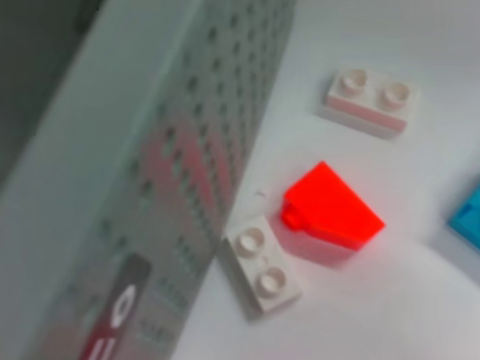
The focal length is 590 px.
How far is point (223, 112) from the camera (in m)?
0.138
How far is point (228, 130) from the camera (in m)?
0.150
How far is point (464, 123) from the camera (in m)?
0.227
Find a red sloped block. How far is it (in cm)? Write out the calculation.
Location: (320, 206)
Endpoints: (296, 184), (358, 247)
Size in the image = sqrt((358 - 296)**2 + (247 - 184)**2) = 88 px
True size ~ 3.1 cm
Distance from the camera = focal length * true size / size in the image = 590 * 3.1 / 88 = 20.8 cm
